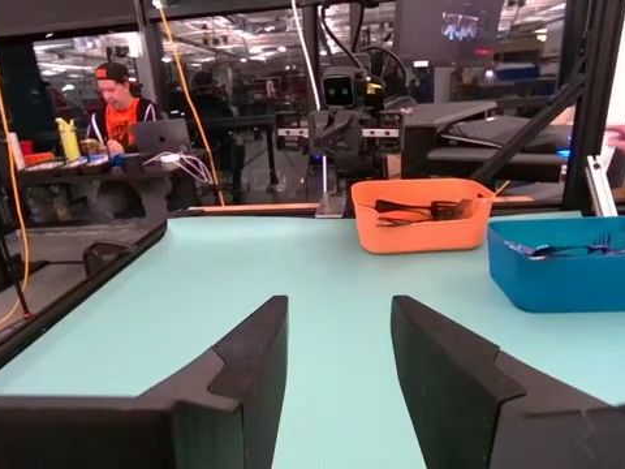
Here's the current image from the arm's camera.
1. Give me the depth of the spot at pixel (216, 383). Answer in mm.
Depth: 61 millimeters.
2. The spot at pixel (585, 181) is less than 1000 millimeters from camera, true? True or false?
true
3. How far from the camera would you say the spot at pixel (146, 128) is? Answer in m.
I'd estimate 2.343 meters.
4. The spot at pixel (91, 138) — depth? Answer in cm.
Around 248.0 centimeters.
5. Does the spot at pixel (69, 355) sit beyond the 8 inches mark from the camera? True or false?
true
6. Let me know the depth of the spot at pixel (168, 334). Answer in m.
Depth: 0.456 meters.
